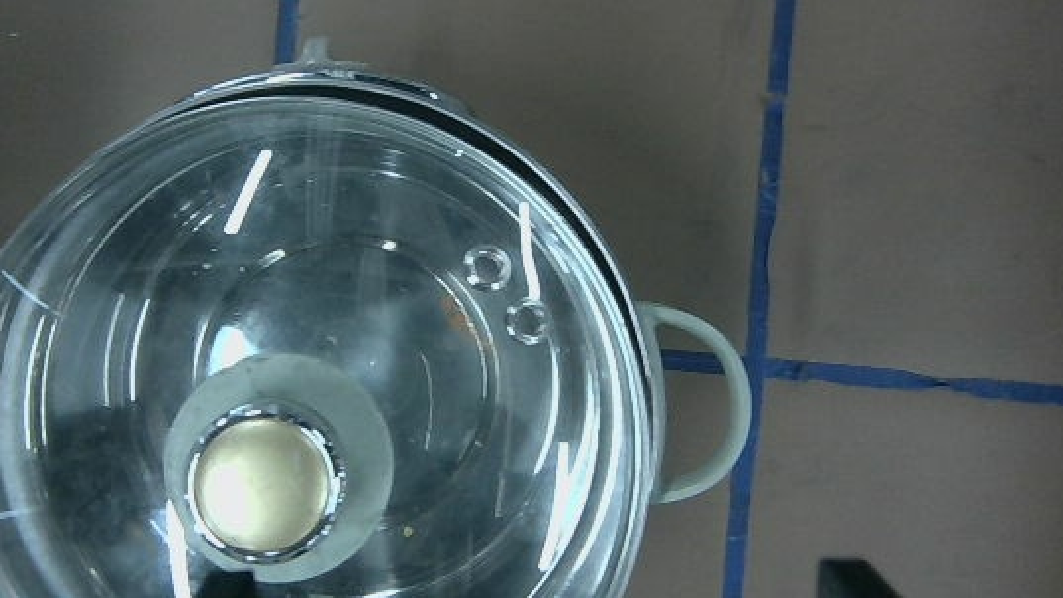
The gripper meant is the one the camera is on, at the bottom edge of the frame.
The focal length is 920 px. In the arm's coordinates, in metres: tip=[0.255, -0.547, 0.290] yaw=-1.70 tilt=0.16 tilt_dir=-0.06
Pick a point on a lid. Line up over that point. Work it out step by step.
Lid: pixel (250, 339)
Spot straight below the gripper: (500, 413)
Offset right in the picture ≈ -0.106 m
Offset up in the picture ≈ 0.035 m
Picture right, in the arm's axes = (cos(yaw), sin(yaw)) = (cos(-1.70), sin(-1.70)) = (-0.129, -0.992)
Picture up, in the arm's axes = (-sin(yaw), cos(yaw)) = (0.992, -0.129)
Move = offset right * picture right + offset up * picture up = -0.106 * (-0.129, -0.992) + 0.035 * (0.992, -0.129) = (0.048, 0.101) m
Target = tip + move = (0.255, -0.547) + (0.048, 0.101) = (0.303, -0.446) m
Distance to move = sqrt(0.048^2 + 0.101^2) = 0.112 m
Lined up before the move (within 0.02 m)? 0.112 >= 0.02, so no
